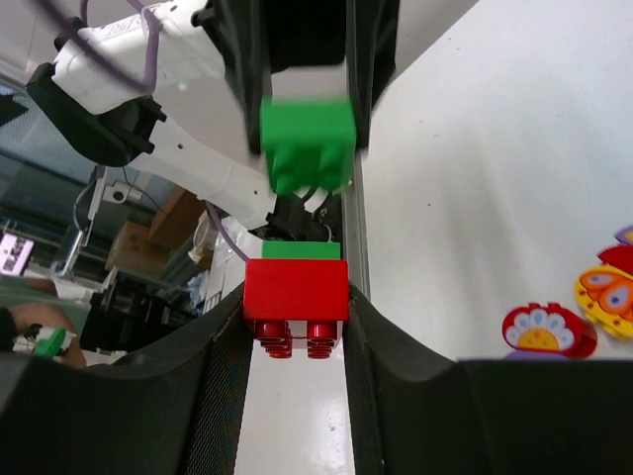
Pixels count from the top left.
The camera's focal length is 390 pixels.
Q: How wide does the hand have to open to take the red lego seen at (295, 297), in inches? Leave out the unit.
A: 1.2
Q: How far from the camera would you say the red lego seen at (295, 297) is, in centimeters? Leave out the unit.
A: 11.6
